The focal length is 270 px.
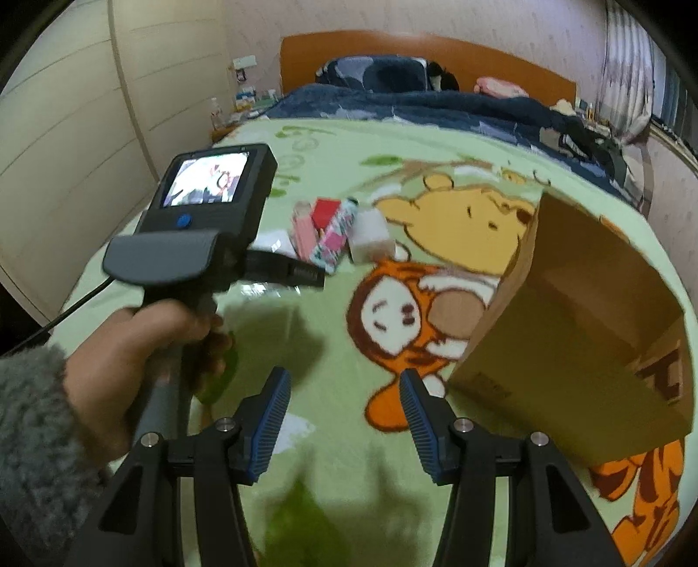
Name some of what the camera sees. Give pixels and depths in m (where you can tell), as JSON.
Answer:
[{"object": "open cardboard box", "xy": [580, 331]}, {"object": "bed", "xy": [501, 127], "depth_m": 0.833}, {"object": "orange wooden headboard", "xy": [392, 47]}]

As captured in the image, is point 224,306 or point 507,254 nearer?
point 224,306

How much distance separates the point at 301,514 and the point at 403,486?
3.78 inches

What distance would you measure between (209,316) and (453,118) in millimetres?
1105

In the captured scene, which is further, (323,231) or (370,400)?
(323,231)

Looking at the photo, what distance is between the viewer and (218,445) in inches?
2.72

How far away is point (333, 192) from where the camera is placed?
469mm

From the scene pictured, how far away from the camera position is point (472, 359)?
0.205m

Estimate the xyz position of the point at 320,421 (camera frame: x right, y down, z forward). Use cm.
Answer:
(-2.2, 11.7, 24.1)

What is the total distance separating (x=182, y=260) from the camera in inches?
4.22

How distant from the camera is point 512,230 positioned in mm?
387

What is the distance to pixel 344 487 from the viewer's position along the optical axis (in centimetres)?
19.9

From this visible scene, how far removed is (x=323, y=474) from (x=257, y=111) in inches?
70.43

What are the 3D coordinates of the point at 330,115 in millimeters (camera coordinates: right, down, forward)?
(-50, -689, 825)

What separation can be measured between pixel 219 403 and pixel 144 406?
0.164 meters

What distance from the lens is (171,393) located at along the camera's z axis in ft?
0.364

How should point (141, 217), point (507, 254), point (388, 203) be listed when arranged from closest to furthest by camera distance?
point (141, 217) < point (507, 254) < point (388, 203)

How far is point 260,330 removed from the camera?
307 mm
